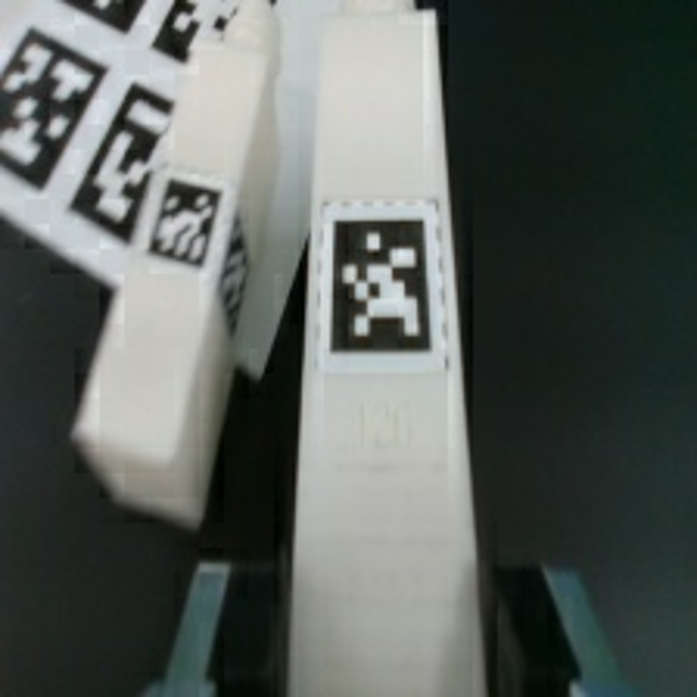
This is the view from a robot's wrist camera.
How far away from the viewer does the spot at pixel (623, 381) sit? A rough figure will do. Reply in plain English.
In camera coordinates, the spot at pixel (623, 381) has a depth of 19 cm.
Is the spot at pixel (157, 561) out past 9 cm from the camera? (yes/no)
Yes.
I'd like the distance from the camera to the spot at pixel (511, 378). A rough figure will do. Reply in plain English.
From the lens, the spot at pixel (511, 378) is about 19 cm away.
How far from the spot at pixel (157, 561) is the spot at pixel (611, 38)? A rough figure will do. Reply in plain English.
Measured in 3D, the distance from the spot at pixel (611, 38) to the spot at pixel (157, 561) is 24 cm.
the depth at the spot at pixel (35, 45)? A rough figure will do. Reply in plain English.
Judging by eye, the spot at pixel (35, 45) is 24 cm from the camera.
In this picture, how far from the camera is the spot at pixel (63, 465)? A rough figure will do. Reply in plain English.
Along the camera's viewing axis, the spot at pixel (63, 465) is 18 cm out.
which is deeper the spot at pixel (611, 38) or the spot at pixel (645, 633)
Reply in plain English.
Of the spot at pixel (611, 38) and the spot at pixel (645, 633), the one farther from the camera is the spot at pixel (611, 38).
need distance the spot at pixel (645, 633) to the spot at pixel (35, 45)
A rough figure will do. Reply in plain English.
The estimated distance from the spot at pixel (35, 45) to the spot at pixel (645, 633) is 30 cm.
